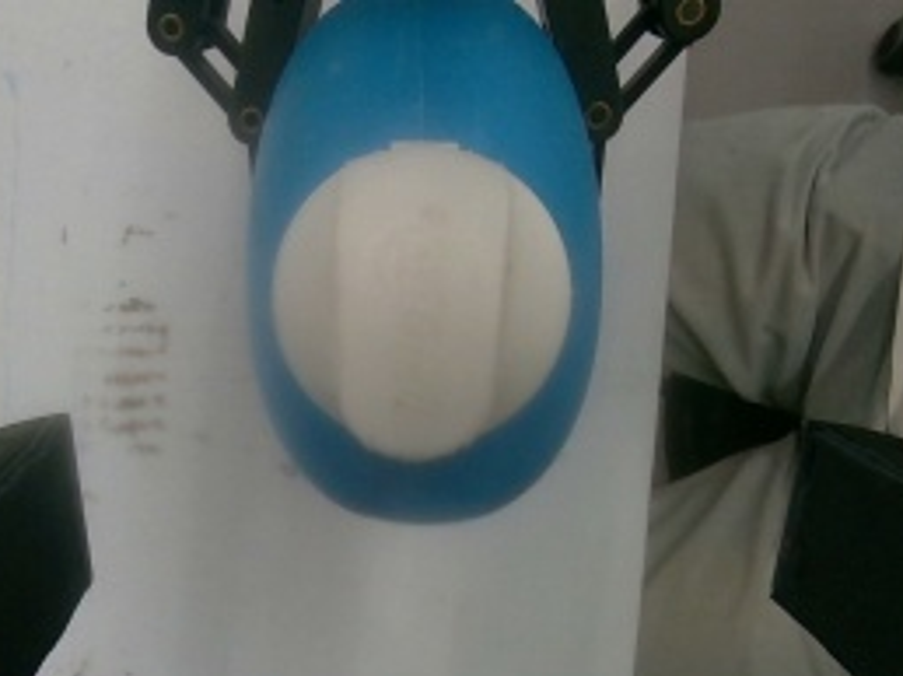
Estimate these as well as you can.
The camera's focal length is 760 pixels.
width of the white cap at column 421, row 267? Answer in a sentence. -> From the image, the width of the white cap at column 421, row 267 is estimated at 0.031 metres.
